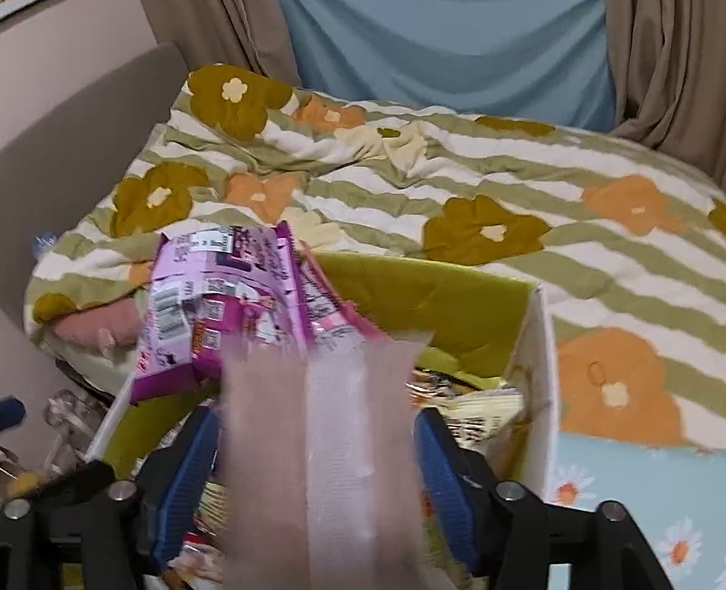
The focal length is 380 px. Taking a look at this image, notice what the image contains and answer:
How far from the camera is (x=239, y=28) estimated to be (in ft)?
3.363

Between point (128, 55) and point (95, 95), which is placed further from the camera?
point (128, 55)

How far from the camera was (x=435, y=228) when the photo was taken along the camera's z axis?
2.358 ft

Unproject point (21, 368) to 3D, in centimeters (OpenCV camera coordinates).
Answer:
(-101.3, 20.8, 78.2)

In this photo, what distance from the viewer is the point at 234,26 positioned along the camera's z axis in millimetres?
1021

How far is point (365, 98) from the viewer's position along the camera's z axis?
132.0 cm

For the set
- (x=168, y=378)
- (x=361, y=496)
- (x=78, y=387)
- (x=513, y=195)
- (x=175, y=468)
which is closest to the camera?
(x=175, y=468)

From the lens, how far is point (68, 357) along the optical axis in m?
0.731

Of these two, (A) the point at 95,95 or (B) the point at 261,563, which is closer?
(B) the point at 261,563

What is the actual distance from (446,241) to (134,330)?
0.605m

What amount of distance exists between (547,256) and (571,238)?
0.089m

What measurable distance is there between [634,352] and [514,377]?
16.79 inches

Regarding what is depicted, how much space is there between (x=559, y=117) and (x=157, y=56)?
57.76 inches

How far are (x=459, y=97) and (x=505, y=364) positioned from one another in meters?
1.258

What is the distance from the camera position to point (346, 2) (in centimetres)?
104.0

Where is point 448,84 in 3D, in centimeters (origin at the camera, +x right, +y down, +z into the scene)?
(33.1, -75.9, 120.9)

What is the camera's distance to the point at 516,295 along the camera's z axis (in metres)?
0.243

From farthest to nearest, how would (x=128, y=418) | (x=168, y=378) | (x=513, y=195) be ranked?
(x=513, y=195) > (x=128, y=418) > (x=168, y=378)

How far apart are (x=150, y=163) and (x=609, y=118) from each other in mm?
1491

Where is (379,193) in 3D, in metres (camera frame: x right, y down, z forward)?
(0.039, -0.225, 0.831)

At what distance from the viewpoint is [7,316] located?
0.725m

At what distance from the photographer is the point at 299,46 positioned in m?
1.186

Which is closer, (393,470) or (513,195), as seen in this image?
(393,470)
